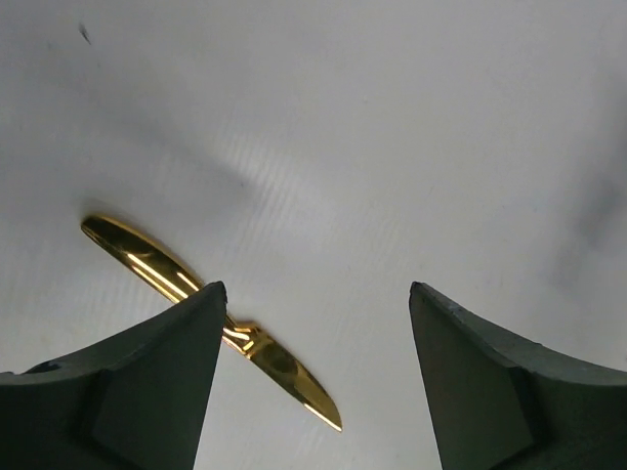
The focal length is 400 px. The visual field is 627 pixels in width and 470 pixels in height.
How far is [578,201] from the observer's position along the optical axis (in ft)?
1.09

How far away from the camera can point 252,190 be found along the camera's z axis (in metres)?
0.21

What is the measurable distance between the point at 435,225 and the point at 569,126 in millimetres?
139

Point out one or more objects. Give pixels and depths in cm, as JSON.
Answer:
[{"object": "table", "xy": [401, 125], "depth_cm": 23.5}, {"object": "knife", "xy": [160, 270], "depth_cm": 19.4}]

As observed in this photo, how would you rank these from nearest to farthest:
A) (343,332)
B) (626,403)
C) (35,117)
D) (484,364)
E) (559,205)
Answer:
(626,403) → (484,364) → (35,117) → (343,332) → (559,205)

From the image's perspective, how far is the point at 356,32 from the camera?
208 mm

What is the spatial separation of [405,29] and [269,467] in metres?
0.28

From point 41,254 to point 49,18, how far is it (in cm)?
9.4

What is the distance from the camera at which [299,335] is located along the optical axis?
245 mm

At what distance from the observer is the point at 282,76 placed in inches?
7.78

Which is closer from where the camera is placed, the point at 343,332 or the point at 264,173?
the point at 264,173

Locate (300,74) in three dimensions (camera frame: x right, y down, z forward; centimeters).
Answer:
(-0.6, -8.0, 20.1)

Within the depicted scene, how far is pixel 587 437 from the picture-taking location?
5.3cm

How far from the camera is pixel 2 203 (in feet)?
0.53

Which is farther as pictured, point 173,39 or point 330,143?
point 330,143

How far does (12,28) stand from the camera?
0.493ft

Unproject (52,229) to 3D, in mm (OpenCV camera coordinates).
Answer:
(-112, -2, 173)

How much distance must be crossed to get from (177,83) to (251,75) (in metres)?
0.03
